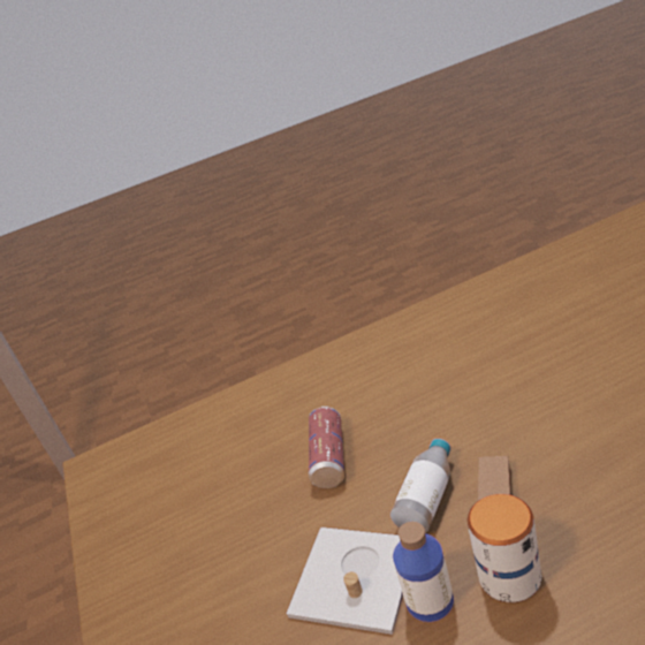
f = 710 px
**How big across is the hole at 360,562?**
Approx. 52 mm.

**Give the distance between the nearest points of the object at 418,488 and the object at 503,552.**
Approx. 79 mm.

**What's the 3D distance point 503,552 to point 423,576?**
Approx. 93 mm.

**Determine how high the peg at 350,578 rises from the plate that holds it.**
Approx. 27 mm.

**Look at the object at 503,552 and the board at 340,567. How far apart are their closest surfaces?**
Approx. 88 mm.

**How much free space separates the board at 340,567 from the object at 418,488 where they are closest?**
Approx. 10 mm.

